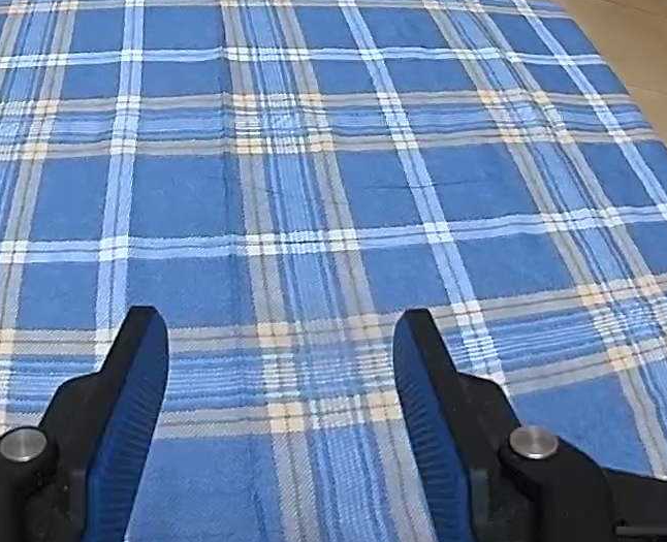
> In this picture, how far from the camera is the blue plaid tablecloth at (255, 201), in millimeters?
303 millimeters
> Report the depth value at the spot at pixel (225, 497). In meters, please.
0.216 meters
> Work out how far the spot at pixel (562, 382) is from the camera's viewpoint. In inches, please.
10.3 inches
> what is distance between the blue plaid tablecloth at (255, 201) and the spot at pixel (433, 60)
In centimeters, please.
17.6 centimeters
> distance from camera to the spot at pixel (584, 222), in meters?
0.324 meters
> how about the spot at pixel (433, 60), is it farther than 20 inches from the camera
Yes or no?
no
